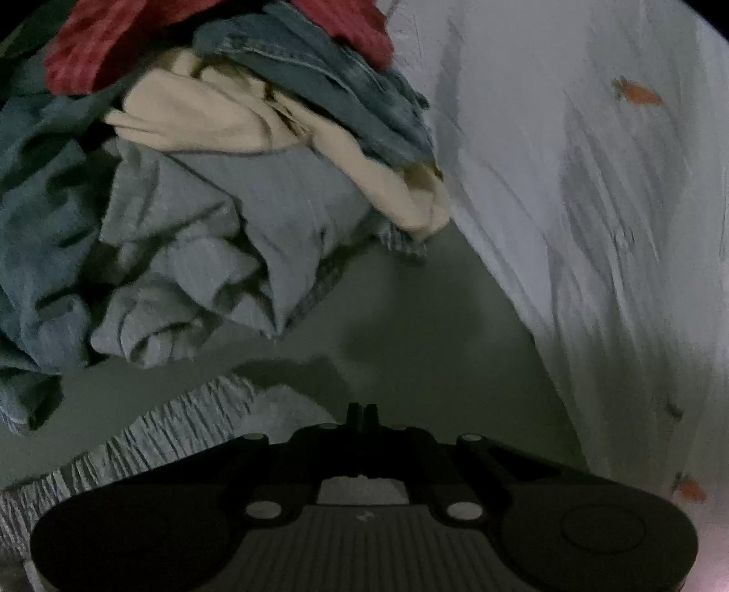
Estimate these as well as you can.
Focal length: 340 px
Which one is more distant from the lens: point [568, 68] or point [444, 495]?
point [568, 68]
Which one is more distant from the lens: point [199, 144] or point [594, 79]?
point [594, 79]
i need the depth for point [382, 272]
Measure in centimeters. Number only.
32
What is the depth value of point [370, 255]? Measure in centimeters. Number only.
32
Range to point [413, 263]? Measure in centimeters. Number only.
34
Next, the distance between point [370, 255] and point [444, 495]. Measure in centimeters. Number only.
28
